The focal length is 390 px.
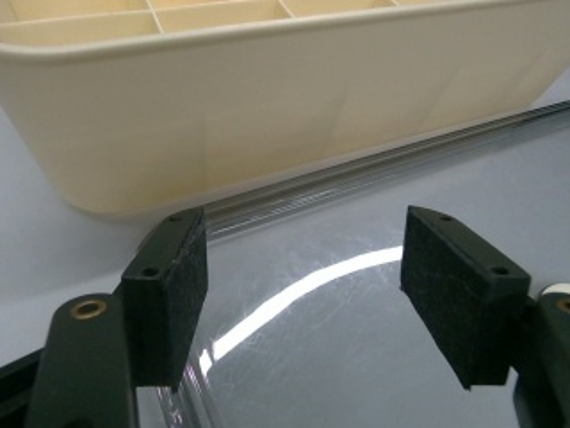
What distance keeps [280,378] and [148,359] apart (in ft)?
0.24

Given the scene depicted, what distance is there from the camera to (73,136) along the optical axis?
11.4 cm

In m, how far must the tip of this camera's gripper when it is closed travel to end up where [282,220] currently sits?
0.05

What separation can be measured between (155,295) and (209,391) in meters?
0.07

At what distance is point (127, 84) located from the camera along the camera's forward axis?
105mm

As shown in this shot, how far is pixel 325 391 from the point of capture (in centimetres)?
12.9

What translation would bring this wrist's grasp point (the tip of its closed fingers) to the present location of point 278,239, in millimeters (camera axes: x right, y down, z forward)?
(-7, 3, 47)

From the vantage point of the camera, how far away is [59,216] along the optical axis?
15.0 cm

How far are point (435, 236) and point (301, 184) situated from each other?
4.03 inches

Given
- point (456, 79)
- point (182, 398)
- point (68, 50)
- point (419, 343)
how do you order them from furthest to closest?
point (456, 79), point (419, 343), point (182, 398), point (68, 50)

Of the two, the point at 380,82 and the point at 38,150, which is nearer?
the point at 38,150

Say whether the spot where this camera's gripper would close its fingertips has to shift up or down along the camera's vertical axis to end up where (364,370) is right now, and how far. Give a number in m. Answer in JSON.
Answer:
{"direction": "down", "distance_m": 0.046}

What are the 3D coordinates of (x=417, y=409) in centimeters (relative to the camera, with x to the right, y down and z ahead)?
(4.4, 6.5, 13.1)

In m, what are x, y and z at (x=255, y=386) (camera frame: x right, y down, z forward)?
(-0.010, 0.056, 0.126)

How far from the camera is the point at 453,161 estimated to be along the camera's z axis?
0.21 meters

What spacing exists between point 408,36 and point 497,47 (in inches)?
2.26

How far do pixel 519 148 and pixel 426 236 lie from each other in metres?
0.17

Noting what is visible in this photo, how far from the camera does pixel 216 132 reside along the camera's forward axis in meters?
0.14

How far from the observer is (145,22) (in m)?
0.15

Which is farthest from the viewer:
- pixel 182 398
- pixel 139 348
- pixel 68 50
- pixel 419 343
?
pixel 419 343

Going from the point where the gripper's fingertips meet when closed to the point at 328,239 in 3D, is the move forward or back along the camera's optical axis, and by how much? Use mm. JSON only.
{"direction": "forward", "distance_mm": 51}

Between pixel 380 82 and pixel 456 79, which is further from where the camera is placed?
pixel 456 79

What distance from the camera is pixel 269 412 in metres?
0.12

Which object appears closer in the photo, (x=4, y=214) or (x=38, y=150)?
(x=38, y=150)

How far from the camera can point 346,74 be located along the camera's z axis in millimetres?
141

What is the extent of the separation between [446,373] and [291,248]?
0.07m

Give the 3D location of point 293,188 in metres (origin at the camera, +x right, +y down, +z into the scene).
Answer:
(0.003, -0.012, 0.177)
